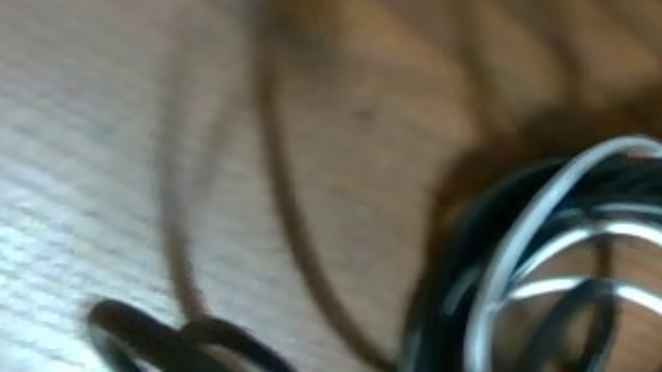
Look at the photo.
[request] Is the point at (250, 236) nearer than 20 cm to the camera or not?
[reply] yes
[request] Not the pixel distance, the real one: how far is the point at (289, 345) from the point at (190, 176)? In cm, please. A rough figure will do.
[reply] 4 cm
[request] Find the depth of the point at (289, 345). In cm, please. A rough figure will do.
[reply] 17 cm
[request] Tell me if the point at (658, 239) is beyond 34 cm from the camera.
[reply] no
[request] Check whether the distance from the camera to the point at (291, 253) exceeds 30 cm.
[reply] no
